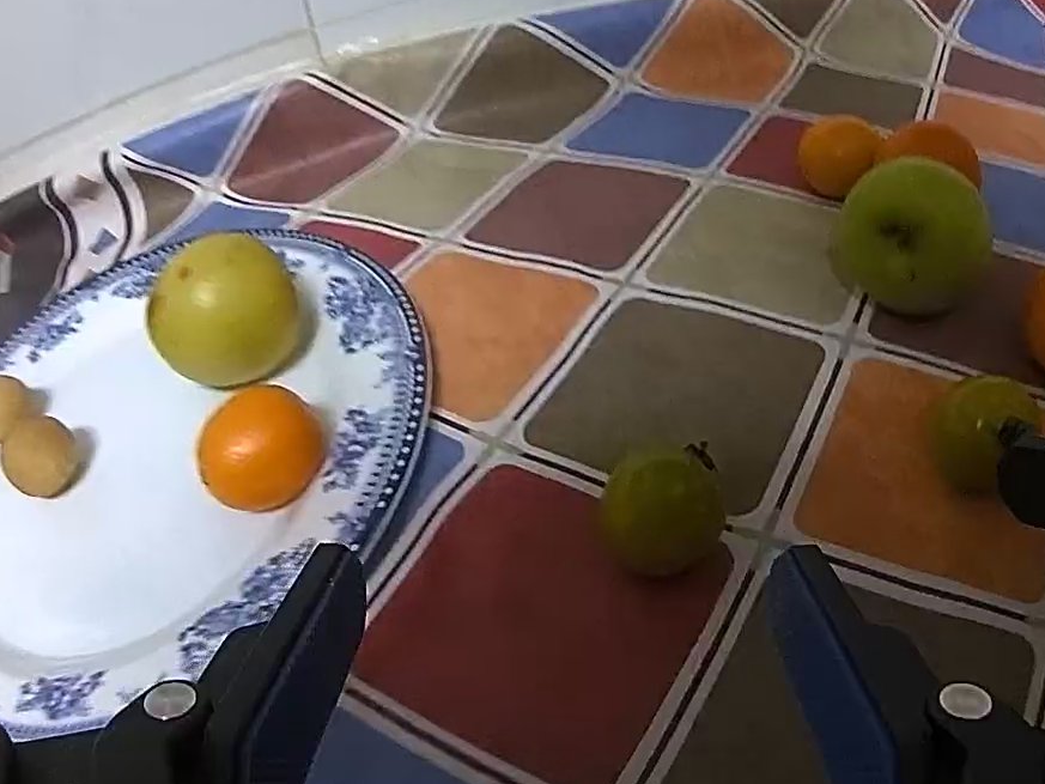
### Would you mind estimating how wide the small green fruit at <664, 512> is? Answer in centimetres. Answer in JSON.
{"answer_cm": 2.8}

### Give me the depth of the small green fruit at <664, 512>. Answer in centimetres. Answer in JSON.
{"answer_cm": 15.3}

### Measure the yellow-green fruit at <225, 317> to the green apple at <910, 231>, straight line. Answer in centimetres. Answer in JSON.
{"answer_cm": 20.2}

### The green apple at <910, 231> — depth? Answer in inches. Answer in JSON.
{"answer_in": 7.6}

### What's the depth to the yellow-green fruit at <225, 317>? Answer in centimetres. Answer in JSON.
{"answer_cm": 20.2}

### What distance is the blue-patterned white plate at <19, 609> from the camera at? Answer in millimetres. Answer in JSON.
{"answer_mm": 165}

